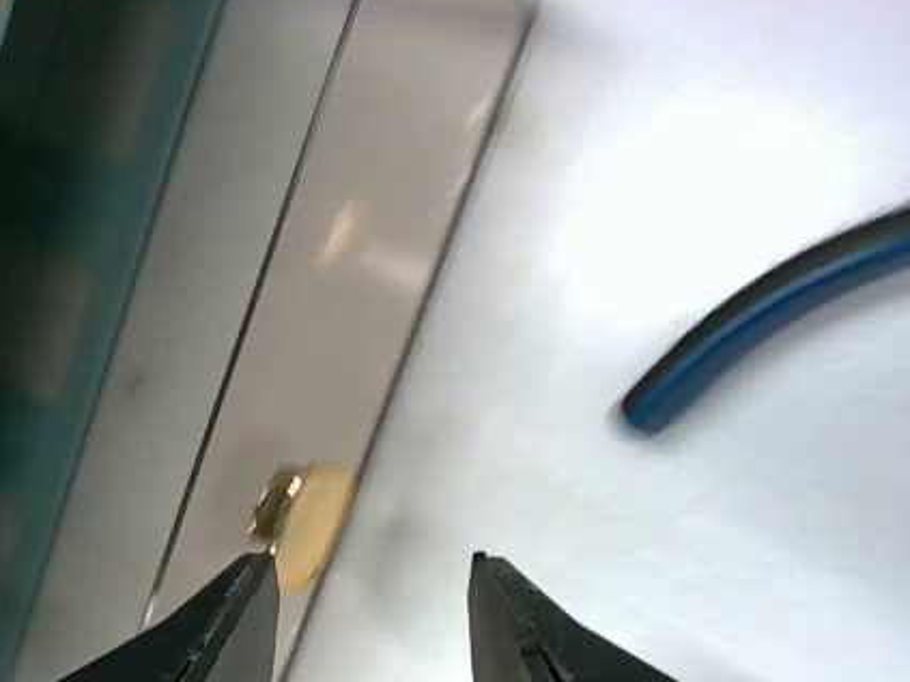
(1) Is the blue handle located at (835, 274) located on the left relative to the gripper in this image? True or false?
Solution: false
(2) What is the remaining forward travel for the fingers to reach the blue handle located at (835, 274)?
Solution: 72 mm
